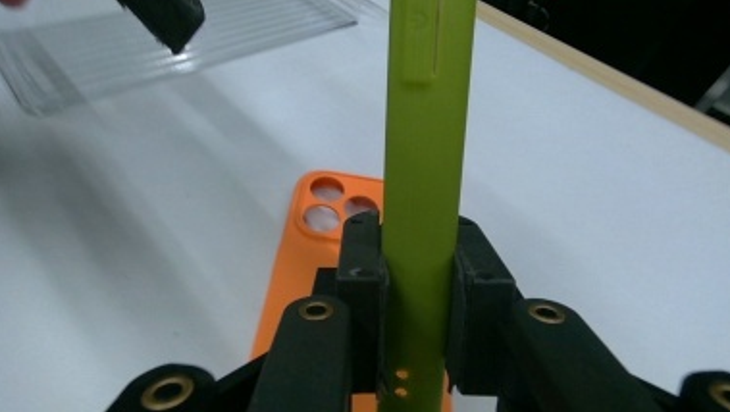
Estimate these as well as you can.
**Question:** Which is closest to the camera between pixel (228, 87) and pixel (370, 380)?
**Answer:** Pixel (370, 380)

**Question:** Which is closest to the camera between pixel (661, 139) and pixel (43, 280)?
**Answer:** Pixel (43, 280)

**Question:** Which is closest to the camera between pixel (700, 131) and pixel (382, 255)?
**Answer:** Pixel (382, 255)

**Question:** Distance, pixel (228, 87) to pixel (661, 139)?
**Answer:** 31.2 centimeters

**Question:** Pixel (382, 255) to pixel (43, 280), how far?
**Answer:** 16.3 centimeters

